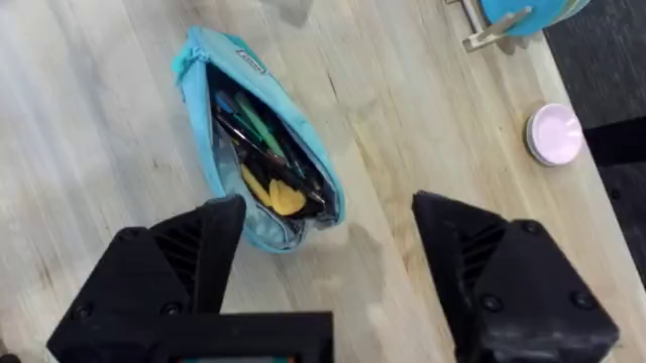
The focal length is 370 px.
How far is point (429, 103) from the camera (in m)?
0.458
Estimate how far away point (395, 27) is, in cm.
45.6
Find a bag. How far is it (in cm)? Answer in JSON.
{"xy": [240, 74], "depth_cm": 31.2}
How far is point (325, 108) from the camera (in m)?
0.427
